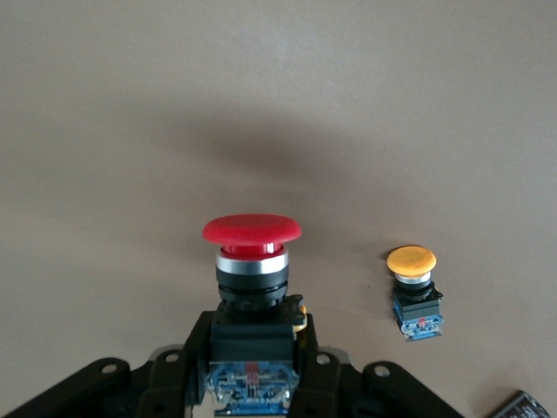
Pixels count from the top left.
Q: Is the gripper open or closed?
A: The gripper is closed around a push button.
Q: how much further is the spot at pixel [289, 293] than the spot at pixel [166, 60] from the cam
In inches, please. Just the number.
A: 2.6
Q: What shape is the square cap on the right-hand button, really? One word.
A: Round
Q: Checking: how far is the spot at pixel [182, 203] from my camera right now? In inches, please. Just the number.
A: 11.2
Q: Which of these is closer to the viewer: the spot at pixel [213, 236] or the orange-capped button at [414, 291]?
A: spot at pixel [213, 236]
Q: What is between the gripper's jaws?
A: A red-capped push button
